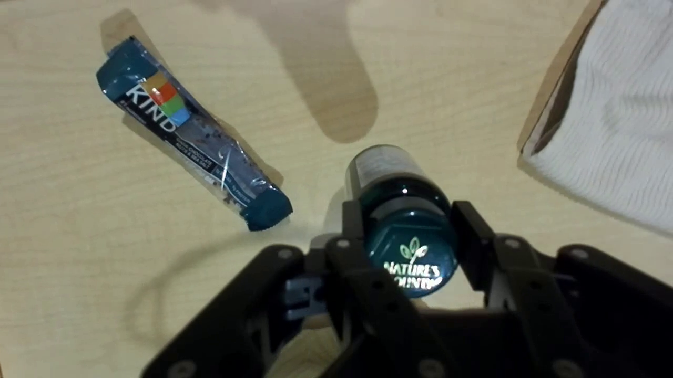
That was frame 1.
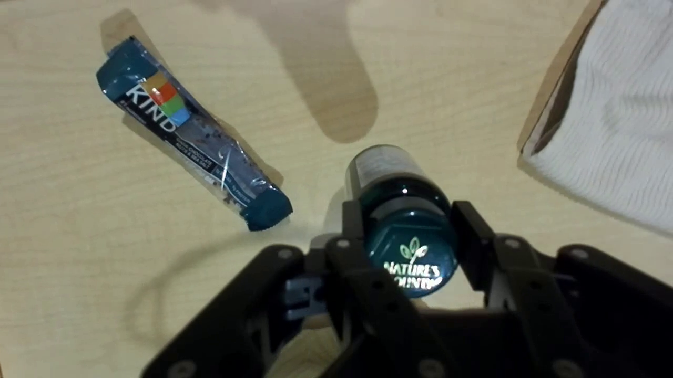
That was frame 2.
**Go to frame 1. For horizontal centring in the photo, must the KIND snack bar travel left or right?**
Right

